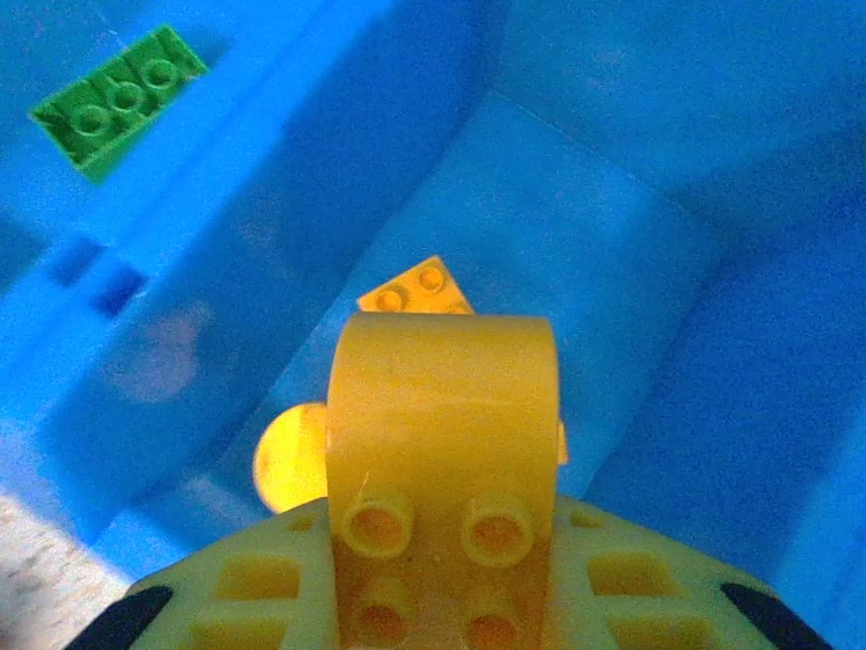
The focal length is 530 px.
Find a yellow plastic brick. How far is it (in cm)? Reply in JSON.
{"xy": [443, 402], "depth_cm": 7.2}
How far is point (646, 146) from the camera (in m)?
0.215
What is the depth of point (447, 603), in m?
0.076
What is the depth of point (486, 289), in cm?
22.2
